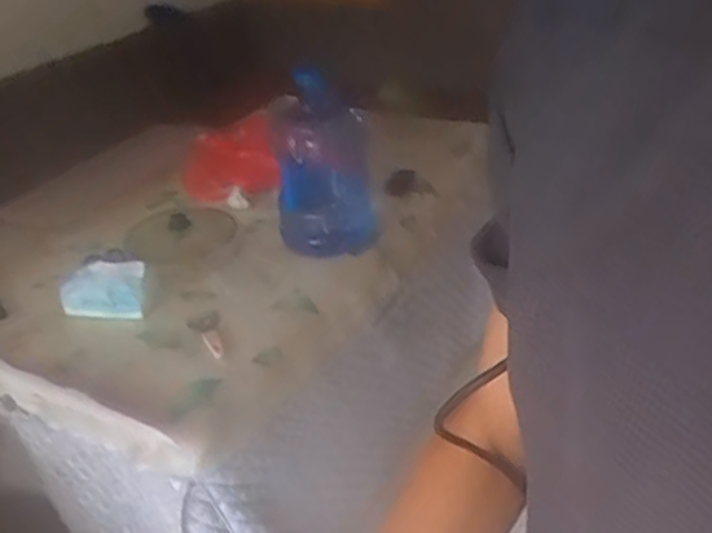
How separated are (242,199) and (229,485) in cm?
78.8

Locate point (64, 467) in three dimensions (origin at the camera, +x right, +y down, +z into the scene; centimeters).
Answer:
(-55.4, 38.2, 137.3)

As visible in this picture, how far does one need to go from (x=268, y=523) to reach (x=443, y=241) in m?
0.84

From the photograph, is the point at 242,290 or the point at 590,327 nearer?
the point at 590,327

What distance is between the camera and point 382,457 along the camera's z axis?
64.79 inches

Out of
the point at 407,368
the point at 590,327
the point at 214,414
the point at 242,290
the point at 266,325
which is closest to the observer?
the point at 590,327

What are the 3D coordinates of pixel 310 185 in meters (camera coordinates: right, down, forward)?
(-0.093, -0.165, 1.472)

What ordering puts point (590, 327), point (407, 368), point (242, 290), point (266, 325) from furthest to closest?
point (407, 368) → point (242, 290) → point (266, 325) → point (590, 327)

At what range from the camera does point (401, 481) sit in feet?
5.54

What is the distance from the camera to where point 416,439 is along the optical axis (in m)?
1.74

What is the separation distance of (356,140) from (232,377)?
615 millimetres

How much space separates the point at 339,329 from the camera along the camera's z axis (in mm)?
1460

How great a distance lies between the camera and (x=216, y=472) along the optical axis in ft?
3.98

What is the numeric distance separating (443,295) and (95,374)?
0.90 meters

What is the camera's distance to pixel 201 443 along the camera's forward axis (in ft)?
3.81

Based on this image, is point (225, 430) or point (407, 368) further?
point (407, 368)

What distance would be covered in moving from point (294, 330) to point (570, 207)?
44.27 inches

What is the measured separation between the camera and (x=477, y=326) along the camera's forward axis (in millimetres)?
1923

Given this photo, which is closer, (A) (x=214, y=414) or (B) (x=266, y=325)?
(A) (x=214, y=414)

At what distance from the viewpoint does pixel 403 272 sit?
67.44 inches

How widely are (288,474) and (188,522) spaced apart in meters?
0.23

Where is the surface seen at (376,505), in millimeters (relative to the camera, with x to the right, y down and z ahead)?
(44, 529, 1604)

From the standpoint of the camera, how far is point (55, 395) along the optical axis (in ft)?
4.07
